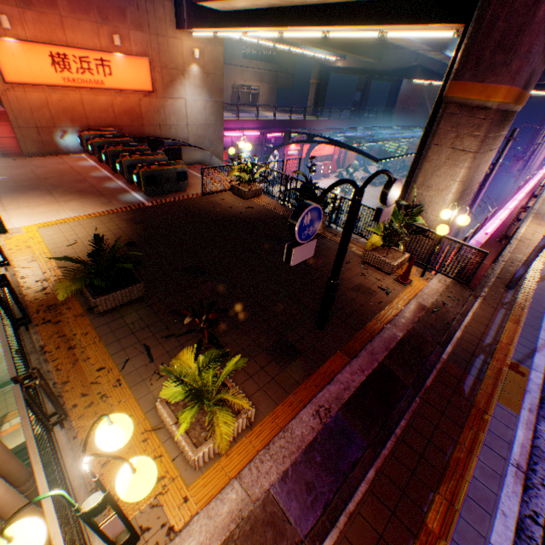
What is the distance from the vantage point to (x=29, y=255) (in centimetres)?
725

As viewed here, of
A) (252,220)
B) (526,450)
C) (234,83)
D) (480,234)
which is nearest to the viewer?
(526,450)

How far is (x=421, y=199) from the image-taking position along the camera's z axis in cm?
884

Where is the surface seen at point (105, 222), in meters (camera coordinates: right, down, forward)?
(-5.62, -1.67, 9.16)

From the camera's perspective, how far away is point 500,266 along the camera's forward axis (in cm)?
991

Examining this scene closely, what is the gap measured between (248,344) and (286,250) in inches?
103

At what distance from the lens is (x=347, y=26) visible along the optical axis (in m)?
9.34

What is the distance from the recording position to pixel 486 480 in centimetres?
419

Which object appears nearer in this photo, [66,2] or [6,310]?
[6,310]

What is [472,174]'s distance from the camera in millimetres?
8164

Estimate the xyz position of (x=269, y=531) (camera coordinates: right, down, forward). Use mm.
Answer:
(-37, 3187, 3350)

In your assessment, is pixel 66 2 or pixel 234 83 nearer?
pixel 66 2

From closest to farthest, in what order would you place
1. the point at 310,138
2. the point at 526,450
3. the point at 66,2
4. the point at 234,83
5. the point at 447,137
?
the point at 526,450 → the point at 447,137 → the point at 66,2 → the point at 310,138 → the point at 234,83

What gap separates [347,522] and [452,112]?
31.2 feet

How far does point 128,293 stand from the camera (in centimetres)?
603

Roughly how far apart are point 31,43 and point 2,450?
16991 millimetres

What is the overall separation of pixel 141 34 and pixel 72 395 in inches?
725

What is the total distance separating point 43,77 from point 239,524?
18.6 metres

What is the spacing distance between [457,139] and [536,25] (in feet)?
7.95

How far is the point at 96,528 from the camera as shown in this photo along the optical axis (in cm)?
241

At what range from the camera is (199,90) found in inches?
713

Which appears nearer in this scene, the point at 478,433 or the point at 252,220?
the point at 478,433

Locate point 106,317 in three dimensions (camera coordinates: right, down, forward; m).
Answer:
(-3.54, 0.96, 5.82)
